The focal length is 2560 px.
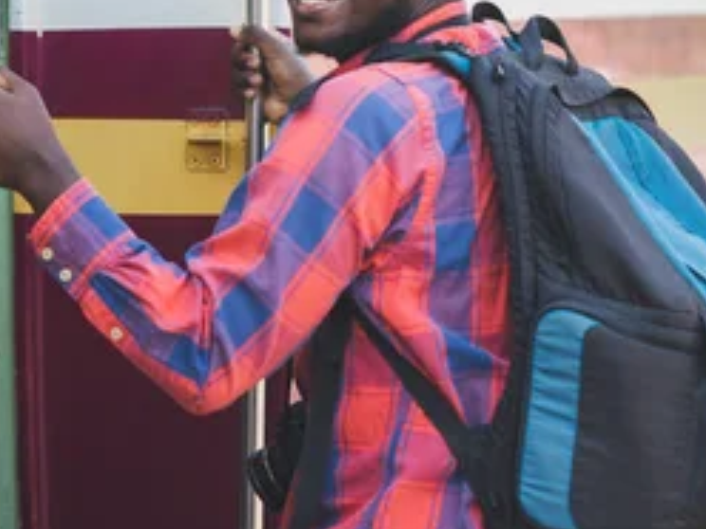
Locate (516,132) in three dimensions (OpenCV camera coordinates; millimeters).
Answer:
(155, -126, 2427)

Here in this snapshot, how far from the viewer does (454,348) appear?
245 cm

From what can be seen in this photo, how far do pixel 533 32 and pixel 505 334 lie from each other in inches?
13.8

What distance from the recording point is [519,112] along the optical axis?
243 cm

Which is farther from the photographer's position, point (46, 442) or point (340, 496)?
point (46, 442)

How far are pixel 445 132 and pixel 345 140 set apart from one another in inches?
4.4

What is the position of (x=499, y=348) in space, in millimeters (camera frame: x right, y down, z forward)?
(142, 81, 2471)

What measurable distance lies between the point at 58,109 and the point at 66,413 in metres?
0.38

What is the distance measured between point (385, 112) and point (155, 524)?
924 millimetres

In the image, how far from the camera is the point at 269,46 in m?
2.96

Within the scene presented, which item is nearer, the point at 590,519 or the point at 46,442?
the point at 590,519

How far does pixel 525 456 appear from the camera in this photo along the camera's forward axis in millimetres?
2406

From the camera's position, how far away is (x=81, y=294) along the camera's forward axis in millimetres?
2337

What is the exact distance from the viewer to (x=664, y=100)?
392 centimetres

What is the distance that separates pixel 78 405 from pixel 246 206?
2.82 ft

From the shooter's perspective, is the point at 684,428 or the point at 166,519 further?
the point at 166,519

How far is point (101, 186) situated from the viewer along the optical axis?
3136 mm

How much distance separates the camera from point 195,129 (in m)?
3.08

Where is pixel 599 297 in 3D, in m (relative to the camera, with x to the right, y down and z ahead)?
(0.23, 0.03, 2.41)

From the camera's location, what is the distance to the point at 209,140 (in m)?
3.07

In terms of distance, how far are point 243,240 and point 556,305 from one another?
0.99ft
